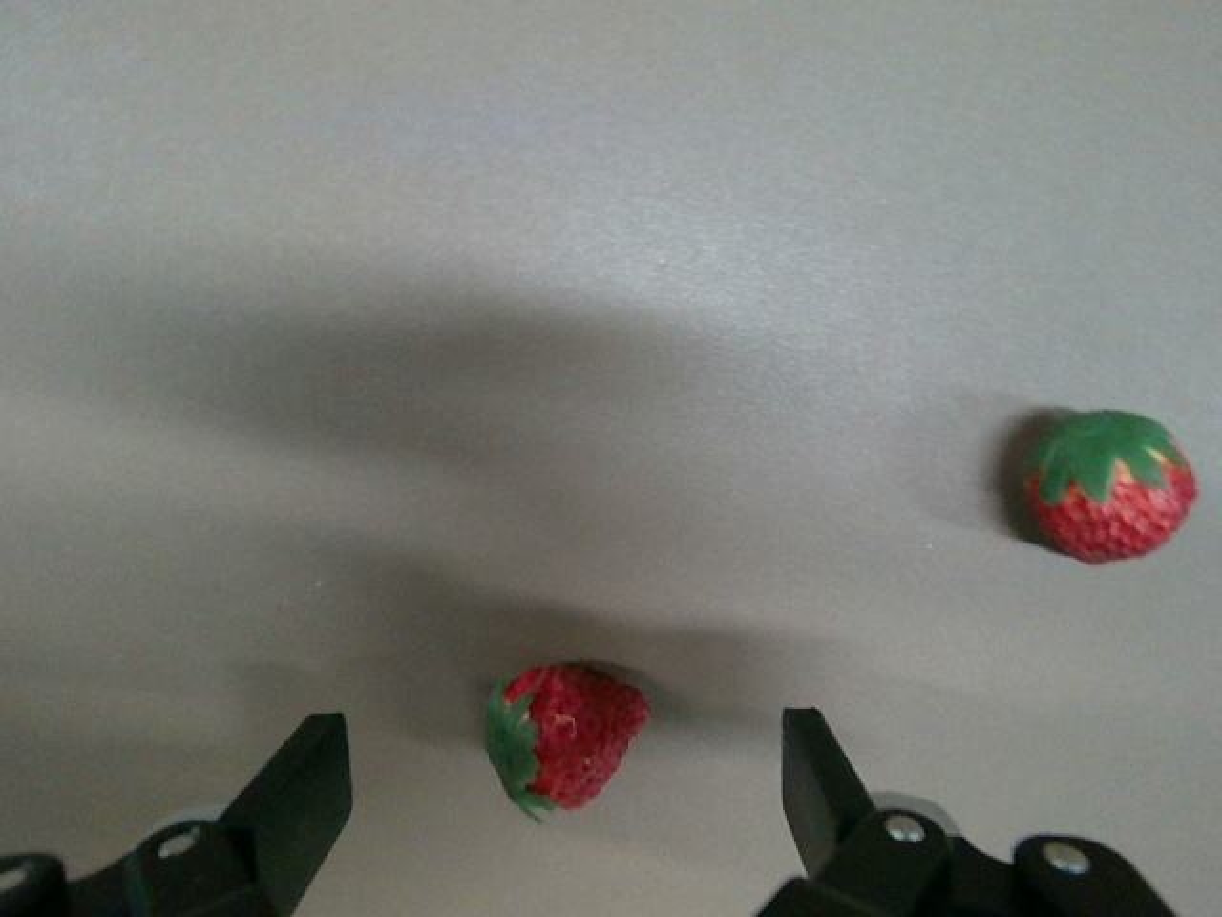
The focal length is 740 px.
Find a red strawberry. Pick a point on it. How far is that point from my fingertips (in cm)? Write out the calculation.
Where the fingertips would meet: pixel (567, 730), depth ≈ 16.4 cm
Red strawberry: pixel (1110, 478), depth ≈ 14.8 cm
Forward = object depth - fingertip depth = 14.8 - 16.4 = -1.6 cm
Right of the fingertips ≈ 11.1 cm
Down from the fingertips ≈ -5.6 cm
Total distance = sqrt(forward^2 + right^2 + down^2) = sqrt((-1.6)^2 + 11.1^2 + (-5.6)^2) = 12.5 cm
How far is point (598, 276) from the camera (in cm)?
15.9
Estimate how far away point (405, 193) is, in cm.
15.5
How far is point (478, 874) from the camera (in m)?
0.185
